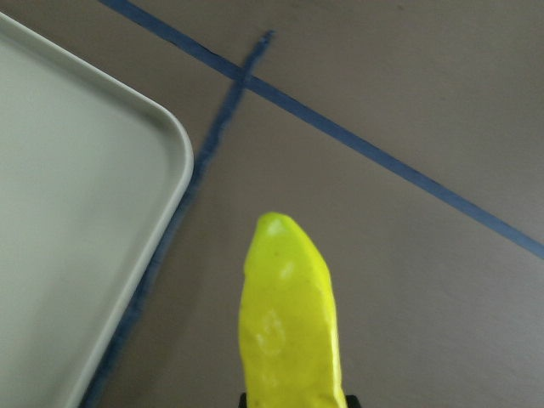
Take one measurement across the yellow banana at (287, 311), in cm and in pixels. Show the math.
Physical span ~ 3.6 cm
Edges: (239, 317), (334, 307)
Apparent span = sqrt((334 - 239)**2 + (317 - 307)**2) = 96 px
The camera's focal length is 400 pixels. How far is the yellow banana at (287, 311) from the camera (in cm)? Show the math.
Depth = focal length * physical span / apparent span = 400 * 3.6 / 96 = 15.0 cm
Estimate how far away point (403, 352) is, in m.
0.280
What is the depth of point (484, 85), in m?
0.310
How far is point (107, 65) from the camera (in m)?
0.244
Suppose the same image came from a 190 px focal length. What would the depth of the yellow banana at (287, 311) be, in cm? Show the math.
Depth = focal length * physical span / apparent span = 190 * 3.6 / 96 = 7.1 cm
